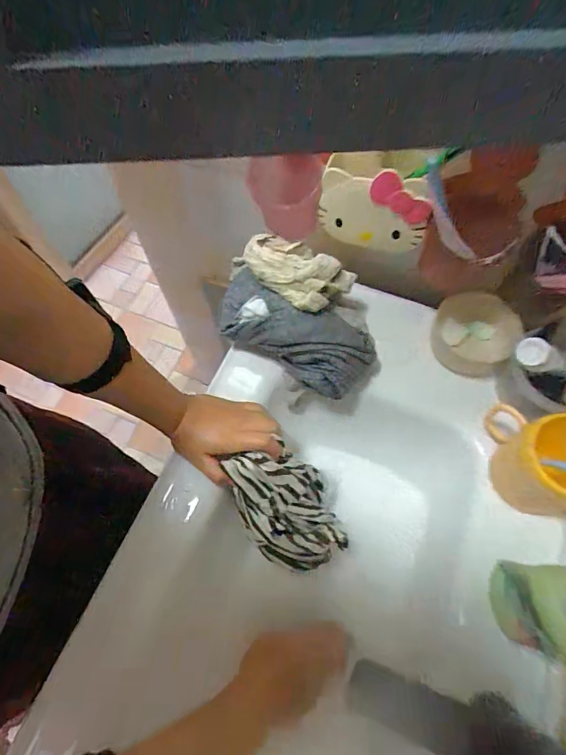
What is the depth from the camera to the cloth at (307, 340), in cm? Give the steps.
Opposite edges: (223, 298), (374, 373)
Actual span parallel to the image plane ≈ 21.4 cm
Span in the image = √((374 - 223)² + (373 - 298)²) = 169 px
Focal length ≈ 410 px
Distance = focal length · actual span / span in the image = 410 · 21.4 / 169 = 51.9 cm
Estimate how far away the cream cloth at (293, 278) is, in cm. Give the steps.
Opposite edges: (245, 246), (348, 294)
Actual span parallel to the image plane ≈ 13.8 cm
Span in the image = √((348 - 245)² + (294 - 246)²) = 114 px
Distance = focal length · actual span / span in the image = 410 · 13.8 / 114 = 49.6 cm
